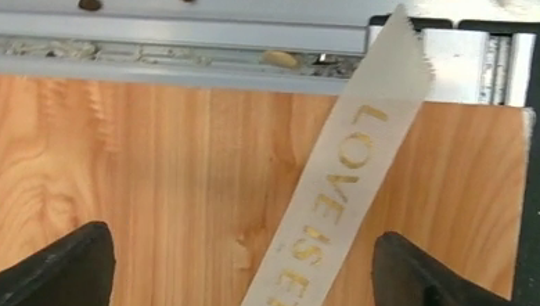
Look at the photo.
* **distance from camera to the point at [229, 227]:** 209 millimeters
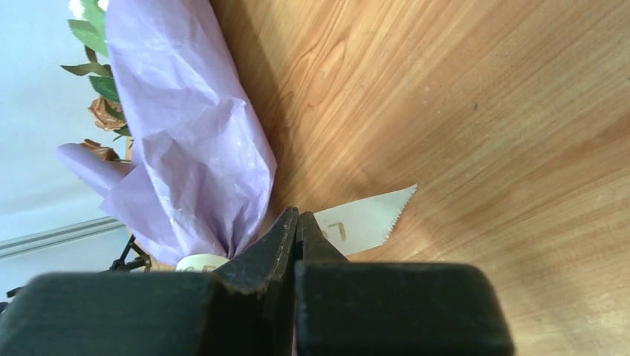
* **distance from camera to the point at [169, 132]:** 178 millimeters
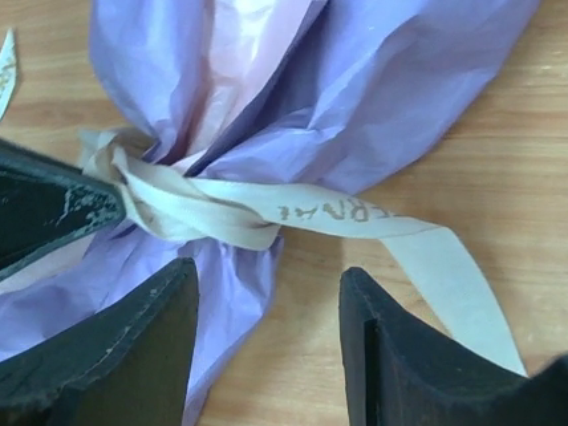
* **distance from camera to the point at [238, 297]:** 209 millimeters
